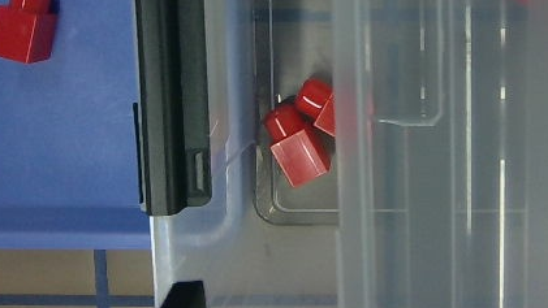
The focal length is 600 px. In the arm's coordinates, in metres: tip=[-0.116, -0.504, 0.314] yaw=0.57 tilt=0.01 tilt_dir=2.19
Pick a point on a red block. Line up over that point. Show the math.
Red block: at (24, 22)
Going straight down, the gripper lands at: (358, 108)
Gap right in the image ≈ -0.246 m
Gap up in the image ≈ 0.074 m
Image right, in the arm's axes = (cos(yaw), sin(yaw)) = (cos(0.57), sin(0.57)) = (0.842, 0.540)
Image up, in the arm's axes = (-sin(yaw), cos(yaw)) = (-0.540, 0.842)
Move = gap right × image right + gap up × image up = -0.246 × (0.842, 0.540) + 0.074 × (-0.540, 0.842) = (-0.247, -0.071) m
New position = tip + move = (-0.116, -0.504) + (-0.247, -0.071) = (-0.363, -0.575) m
Length of the move = √((-0.247)² + (-0.071)²) = 0.257 m
Lined up to begin with (within 0.02 m)? 0.257 ≥ 0.02, so no
